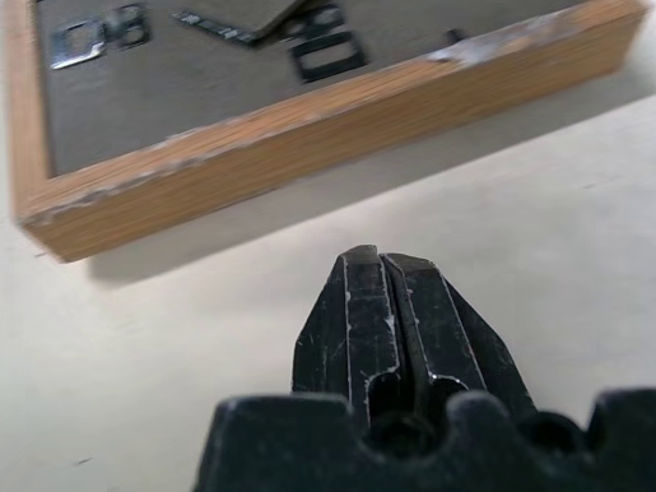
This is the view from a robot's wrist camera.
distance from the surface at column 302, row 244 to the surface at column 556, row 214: 7cm
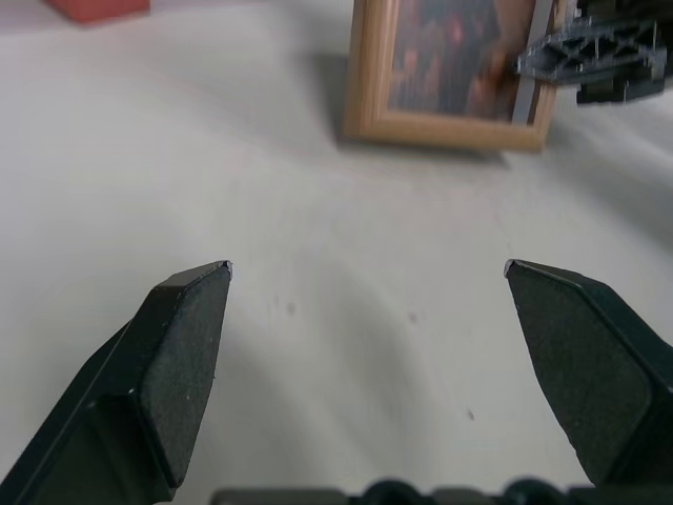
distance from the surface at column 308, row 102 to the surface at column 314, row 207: 9cm
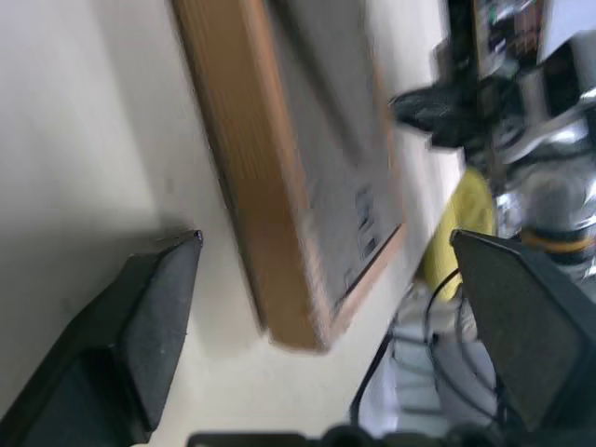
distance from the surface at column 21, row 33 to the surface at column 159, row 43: 3cm
